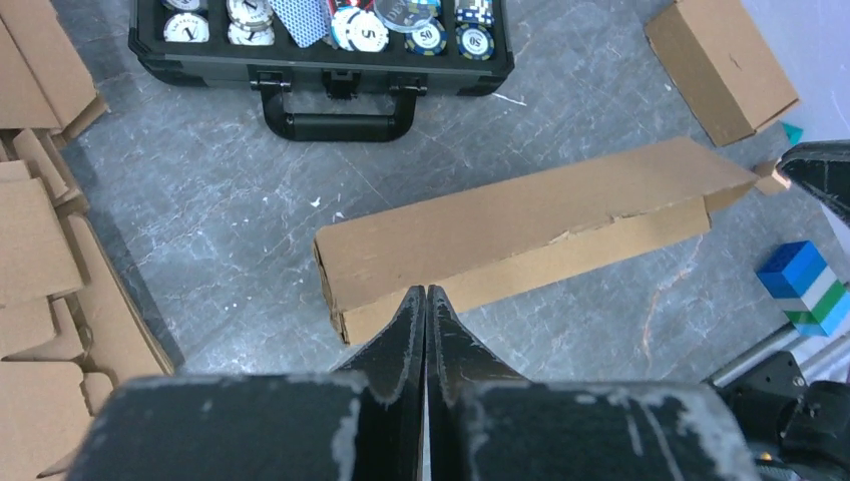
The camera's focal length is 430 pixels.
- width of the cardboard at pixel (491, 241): 0.07 m.
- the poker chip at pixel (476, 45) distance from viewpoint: 0.42 m.
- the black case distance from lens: 0.37 m.
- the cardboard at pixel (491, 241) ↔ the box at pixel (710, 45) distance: 0.45 m.
